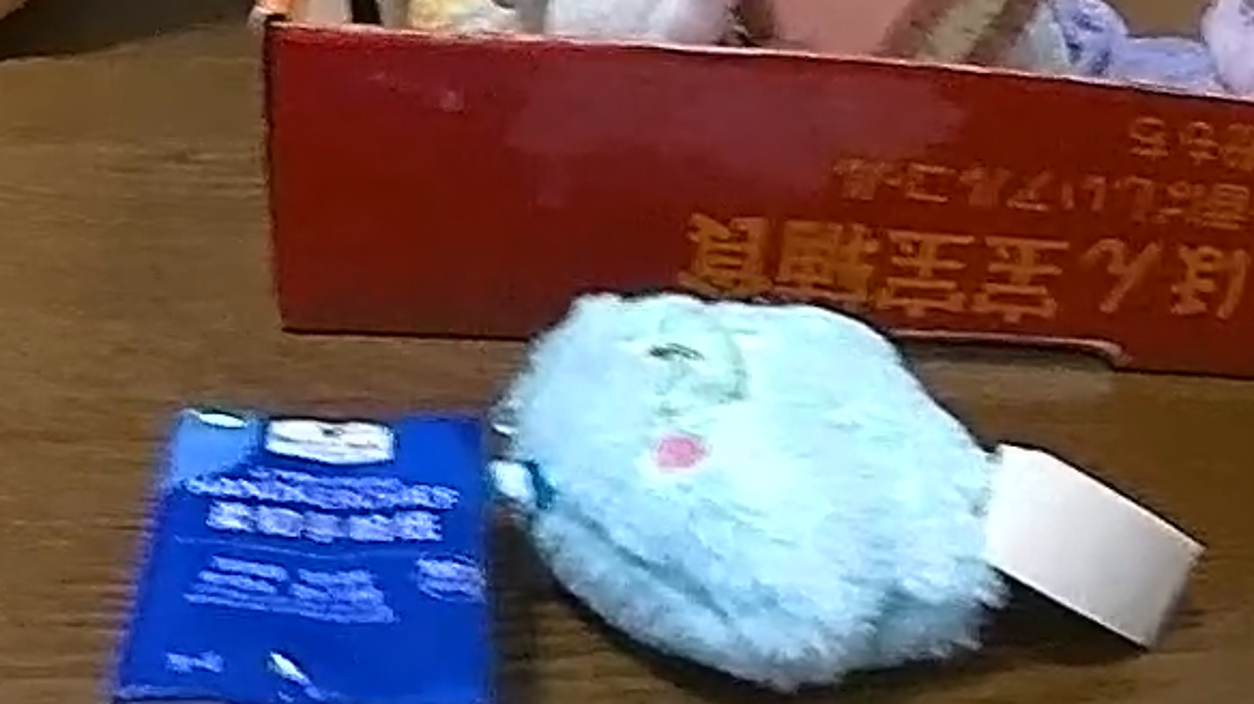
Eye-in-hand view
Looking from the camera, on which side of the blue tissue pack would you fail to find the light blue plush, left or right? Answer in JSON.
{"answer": "left"}

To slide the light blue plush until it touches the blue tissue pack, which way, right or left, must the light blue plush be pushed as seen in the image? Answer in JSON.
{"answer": "left"}

